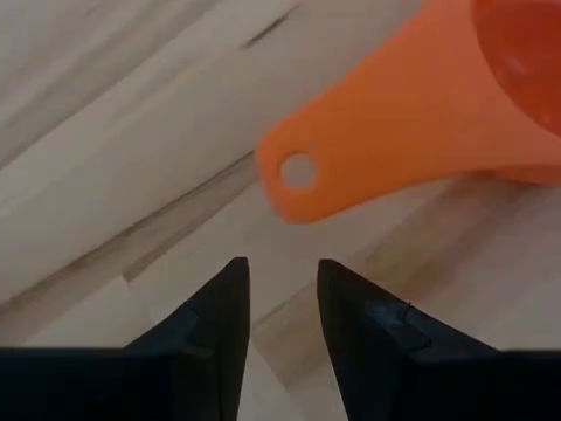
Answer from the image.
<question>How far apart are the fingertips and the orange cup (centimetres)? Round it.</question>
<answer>7 centimetres.</answer>
